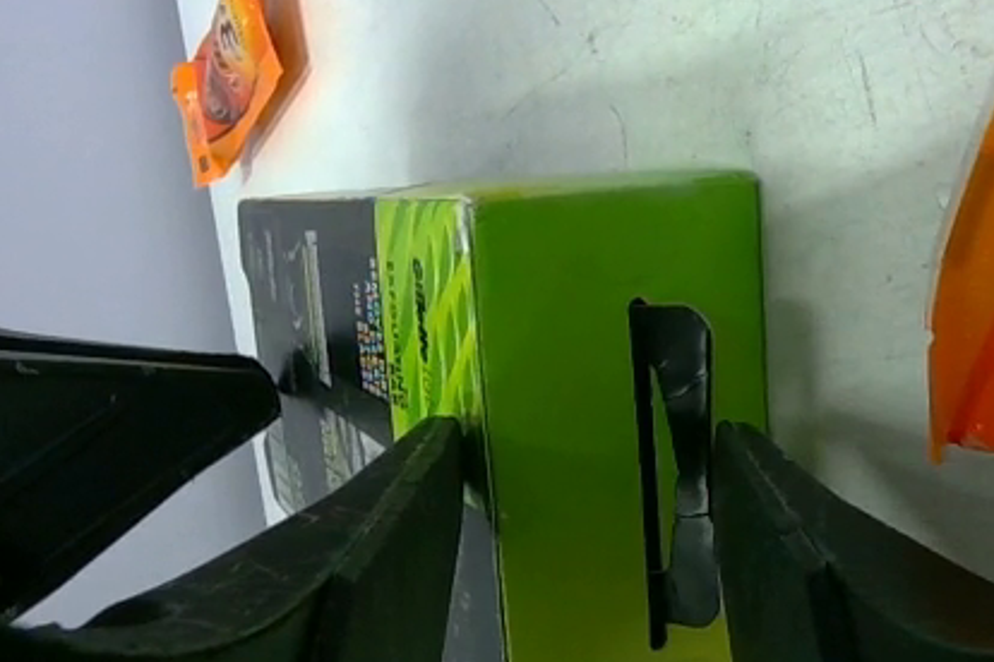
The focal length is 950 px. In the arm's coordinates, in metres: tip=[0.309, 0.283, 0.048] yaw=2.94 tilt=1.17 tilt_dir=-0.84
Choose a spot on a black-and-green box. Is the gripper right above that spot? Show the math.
Black-and-green box: at (577, 317)
Going straight down, the gripper lands at: (731, 393)
Offset right in the picture ~ 0.004 m
Offset up in the picture ~ 0.019 m
Picture right, in the arm's axes = (cos(yaw), sin(yaw)) = (cos(2.94), sin(2.94)) = (-0.980, 0.200)
Picture up, in the arm's axes = (-sin(yaw), cos(yaw)) = (-0.200, -0.980)
Move = offset right * picture right + offset up * picture up = 0.004 * (-0.980, 0.200) + 0.019 * (-0.200, -0.980) = (-0.008, -0.018) m
Target = tip + move = (0.309, 0.283) + (-0.008, -0.018) = (0.301, 0.265) m
Distance to move = sqrt((-0.008)**2 + (-0.018)**2) = 0.01970 m
Lined up (within 0.02 m)? 0.01970 < 0.02, so yes
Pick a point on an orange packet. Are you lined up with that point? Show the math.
Orange packet: at (224, 85)
Going straight down, the gripper lands at: (731, 393)
Offset right in the picture ~ -0.377 m
Offset up in the picture ~ 0.031 m
Picture right, in the arm's axes = (cos(yaw), sin(yaw)) = (cos(2.94), sin(2.94)) = (-0.980, 0.200)
Picture up, in the arm's axes = (-sin(yaw), cos(yaw)) = (-0.200, -0.980)
Move = offset right * picture right + offset up * picture up = -0.377 * (-0.980, 0.200) + 0.031 * (-0.200, -0.980) = (0.363, -0.106) m
Target = tip + move = (0.309, 0.283) + (0.363, -0.106) = (0.672, 0.177) m
Distance to move = sqrt(0.363**2 + (-0.106)**2) = 0.378 m
Lined up (within 0.02 m)? 0.378 >= 0.02, so no
